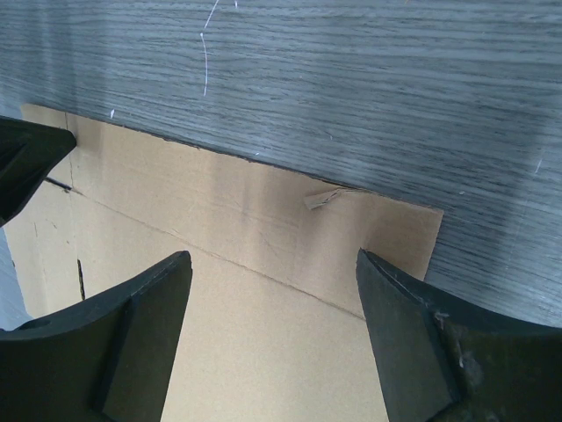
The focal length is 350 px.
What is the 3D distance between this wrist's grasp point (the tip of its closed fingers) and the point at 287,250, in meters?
0.03

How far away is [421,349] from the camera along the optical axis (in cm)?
8.3

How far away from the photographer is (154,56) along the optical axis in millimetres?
186

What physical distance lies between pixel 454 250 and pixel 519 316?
0.108 ft

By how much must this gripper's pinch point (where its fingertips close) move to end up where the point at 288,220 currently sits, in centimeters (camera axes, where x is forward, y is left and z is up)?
(1.9, -0.8, 1.5)

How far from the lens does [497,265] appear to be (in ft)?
0.41

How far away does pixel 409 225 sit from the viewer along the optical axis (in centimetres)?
13.9

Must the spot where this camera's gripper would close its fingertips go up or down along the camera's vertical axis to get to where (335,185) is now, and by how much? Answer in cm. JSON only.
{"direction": "up", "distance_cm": 3.1}

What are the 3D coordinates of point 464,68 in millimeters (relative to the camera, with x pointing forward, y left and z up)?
(115, -64, 50)

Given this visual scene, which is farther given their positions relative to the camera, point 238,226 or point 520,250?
point 238,226

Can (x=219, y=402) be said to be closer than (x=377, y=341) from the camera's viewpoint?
No

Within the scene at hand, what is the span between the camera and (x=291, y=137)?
0.16m

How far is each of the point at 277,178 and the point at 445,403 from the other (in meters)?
0.12

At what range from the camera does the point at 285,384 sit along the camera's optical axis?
20.0 centimetres

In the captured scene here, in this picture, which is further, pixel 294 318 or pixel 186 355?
pixel 186 355

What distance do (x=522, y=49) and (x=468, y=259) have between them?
0.07 m

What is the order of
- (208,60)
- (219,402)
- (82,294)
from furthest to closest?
1. (82,294)
2. (219,402)
3. (208,60)

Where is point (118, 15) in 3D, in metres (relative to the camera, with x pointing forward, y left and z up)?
(0.191, 0.088, 0.112)

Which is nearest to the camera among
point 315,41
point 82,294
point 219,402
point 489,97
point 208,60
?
point 489,97

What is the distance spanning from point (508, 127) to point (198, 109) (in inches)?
5.43

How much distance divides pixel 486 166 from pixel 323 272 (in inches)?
3.23

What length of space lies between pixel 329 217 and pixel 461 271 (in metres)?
0.06

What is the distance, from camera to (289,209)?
0.17 m

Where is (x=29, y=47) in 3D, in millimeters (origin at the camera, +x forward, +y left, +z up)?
(246, 178, 120)

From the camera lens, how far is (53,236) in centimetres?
30.3

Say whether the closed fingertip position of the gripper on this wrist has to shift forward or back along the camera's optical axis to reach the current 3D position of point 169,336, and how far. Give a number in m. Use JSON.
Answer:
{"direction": "back", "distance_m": 0.029}

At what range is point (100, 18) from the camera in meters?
0.20
